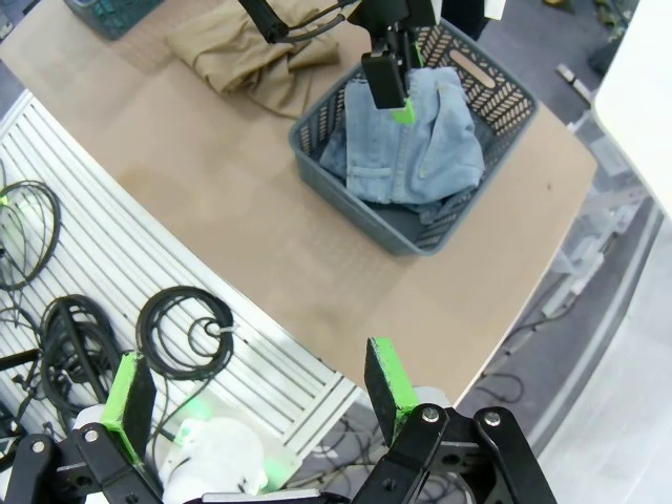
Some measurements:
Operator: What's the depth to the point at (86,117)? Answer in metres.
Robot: 0.540
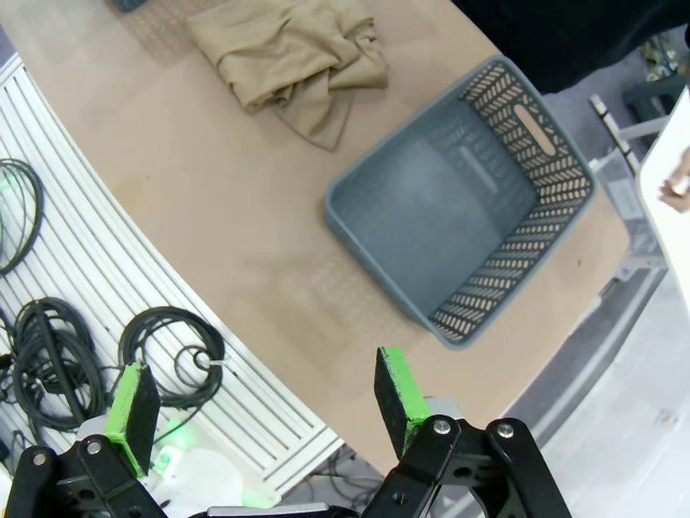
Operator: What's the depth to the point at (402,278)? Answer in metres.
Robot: 0.524
